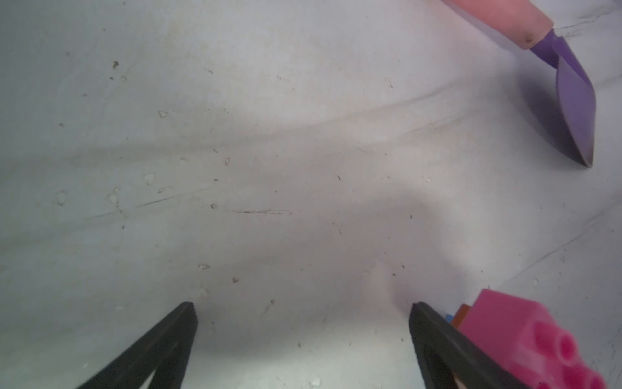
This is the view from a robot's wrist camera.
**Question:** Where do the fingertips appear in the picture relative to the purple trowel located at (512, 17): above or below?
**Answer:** In the picture, the fingertips are below the purple trowel located at (512, 17).

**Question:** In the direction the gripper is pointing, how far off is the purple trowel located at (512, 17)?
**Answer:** I'd say 11.3 cm.

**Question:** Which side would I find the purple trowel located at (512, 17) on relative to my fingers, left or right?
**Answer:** Right.

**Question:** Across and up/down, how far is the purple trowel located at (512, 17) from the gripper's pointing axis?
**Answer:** Shift 13.5 cm right and 11.9 cm up.

